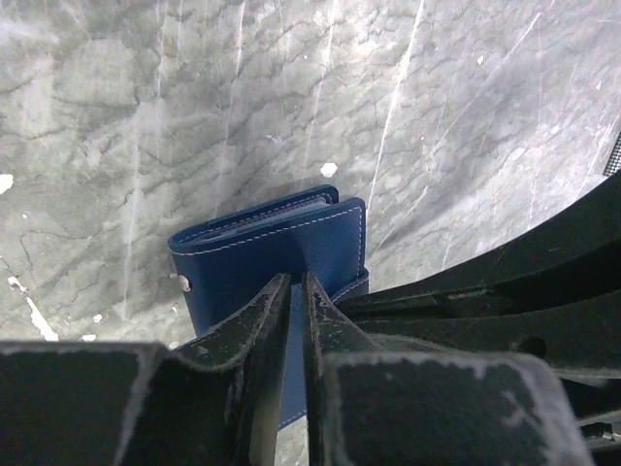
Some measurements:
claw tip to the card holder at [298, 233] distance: 2.1 cm
